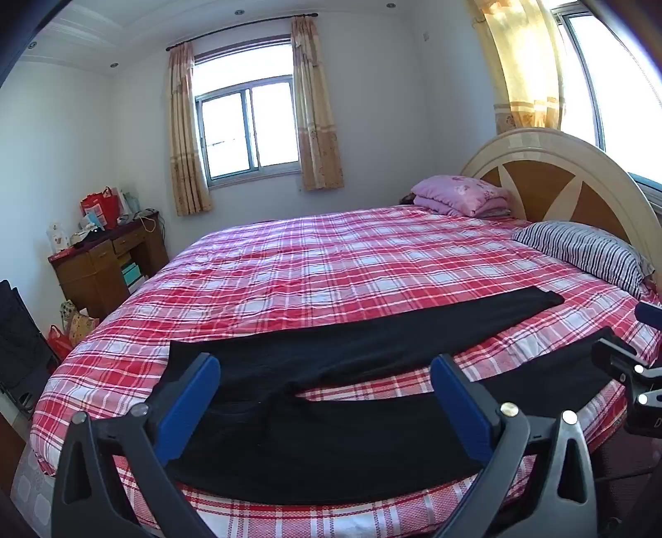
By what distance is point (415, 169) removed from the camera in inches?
86.50

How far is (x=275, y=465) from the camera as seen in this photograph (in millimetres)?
240

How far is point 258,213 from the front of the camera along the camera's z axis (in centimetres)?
227.9

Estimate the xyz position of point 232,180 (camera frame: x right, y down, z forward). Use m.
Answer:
(-0.857, -0.958, 2.150)

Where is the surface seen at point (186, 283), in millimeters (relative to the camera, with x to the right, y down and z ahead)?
(-431, 4, 720)

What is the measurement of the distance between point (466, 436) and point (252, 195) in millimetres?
2426

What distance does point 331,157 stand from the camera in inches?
80.16

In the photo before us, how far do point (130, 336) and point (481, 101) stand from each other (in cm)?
237.8

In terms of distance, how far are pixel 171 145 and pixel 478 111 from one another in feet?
8.803

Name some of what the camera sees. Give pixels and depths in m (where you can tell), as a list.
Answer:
- black pants (331, 414): 0.293 m
- plaid bedspread (331, 265): 0.754 m
- wooden desk (104, 265)
- red bag (101, 207)

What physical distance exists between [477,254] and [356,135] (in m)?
1.865

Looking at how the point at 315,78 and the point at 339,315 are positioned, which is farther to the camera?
the point at 315,78

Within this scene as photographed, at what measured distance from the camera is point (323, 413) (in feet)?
0.968

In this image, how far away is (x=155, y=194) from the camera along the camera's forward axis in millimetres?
2079

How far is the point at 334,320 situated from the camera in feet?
1.642

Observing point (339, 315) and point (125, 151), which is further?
point (125, 151)

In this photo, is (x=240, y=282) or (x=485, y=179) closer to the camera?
(x=240, y=282)

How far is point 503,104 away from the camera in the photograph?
0.922 metres
